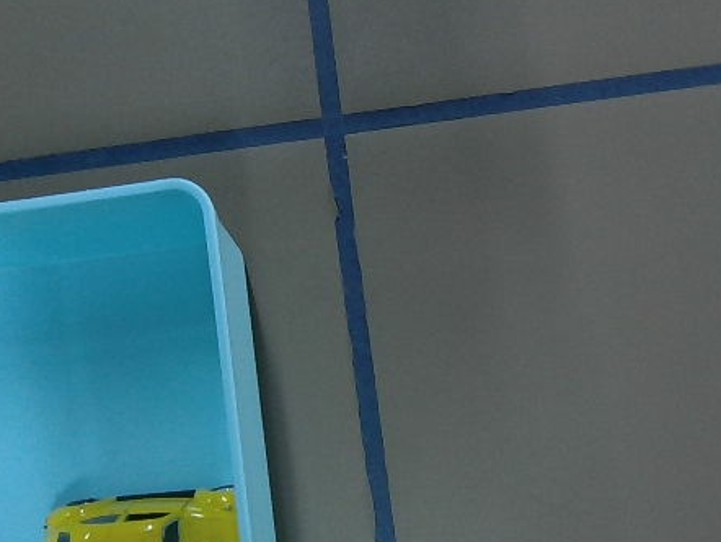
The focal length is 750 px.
What's the distance from my viewpoint to the point at (664, 266)?

0.373m

Any idea how far the point at (224, 196) is from the point at (602, 430)?

0.222m

Quick sanity check: the point at (451, 168) more than 0.24m out from the camera? (Y/N)

Y

Could you check if the point at (224, 196) is closer to the camera than 0.3m? (Y/N)

N

Please verify whether the lens is less than 0.16m from the point at (547, 505). (Y/N)

N

How far away does the point at (602, 430) sit from the point where this was shot?

0.368m

